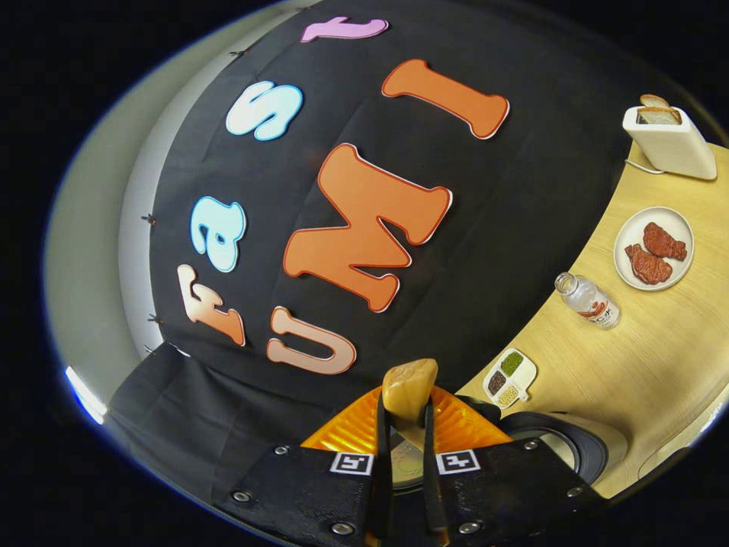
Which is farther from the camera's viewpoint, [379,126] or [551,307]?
[551,307]

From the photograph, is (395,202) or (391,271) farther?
(391,271)

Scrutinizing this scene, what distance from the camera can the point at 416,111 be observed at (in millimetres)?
423

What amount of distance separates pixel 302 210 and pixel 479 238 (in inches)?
16.68

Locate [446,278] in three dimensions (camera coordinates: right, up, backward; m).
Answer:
(0.199, -0.015, -0.572)

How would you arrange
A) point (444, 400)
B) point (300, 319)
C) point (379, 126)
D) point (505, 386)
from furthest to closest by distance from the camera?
point (300, 319)
point (505, 386)
point (379, 126)
point (444, 400)

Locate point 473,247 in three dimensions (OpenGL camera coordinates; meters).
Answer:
(0.254, 0.071, -0.531)

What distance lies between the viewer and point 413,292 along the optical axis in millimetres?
599

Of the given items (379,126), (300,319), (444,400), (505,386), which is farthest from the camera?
(300,319)

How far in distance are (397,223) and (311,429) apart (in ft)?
2.923

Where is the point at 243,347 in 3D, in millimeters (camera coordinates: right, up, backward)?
(-461, -303, -795)

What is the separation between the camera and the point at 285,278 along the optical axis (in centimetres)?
63.2

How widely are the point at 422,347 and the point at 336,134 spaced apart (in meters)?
0.678

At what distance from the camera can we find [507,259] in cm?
52.7

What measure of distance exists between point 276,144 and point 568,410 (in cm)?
93.6

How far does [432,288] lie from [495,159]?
0.389m

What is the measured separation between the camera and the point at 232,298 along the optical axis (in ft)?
2.296

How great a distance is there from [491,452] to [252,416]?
1016 millimetres

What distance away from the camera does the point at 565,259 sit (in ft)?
1.622

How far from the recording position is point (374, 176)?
497 mm

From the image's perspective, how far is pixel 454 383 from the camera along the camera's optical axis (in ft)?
2.390

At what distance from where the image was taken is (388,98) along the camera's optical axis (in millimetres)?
417

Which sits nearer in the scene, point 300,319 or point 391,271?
point 391,271
